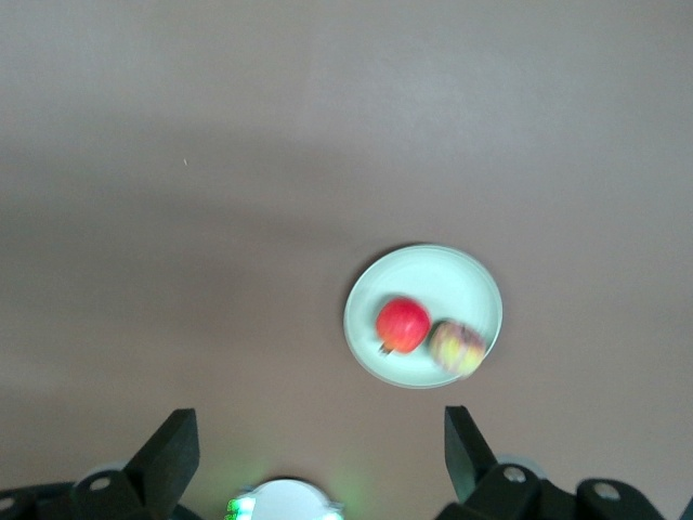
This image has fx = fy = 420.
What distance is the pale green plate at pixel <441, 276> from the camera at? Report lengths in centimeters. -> It's 61.4 cm away.
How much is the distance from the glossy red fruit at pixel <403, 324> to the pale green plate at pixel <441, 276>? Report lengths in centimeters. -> 10.1 cm or so.
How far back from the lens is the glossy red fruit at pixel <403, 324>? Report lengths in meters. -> I'd say 0.564 m.
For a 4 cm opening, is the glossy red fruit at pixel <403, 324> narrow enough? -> nope
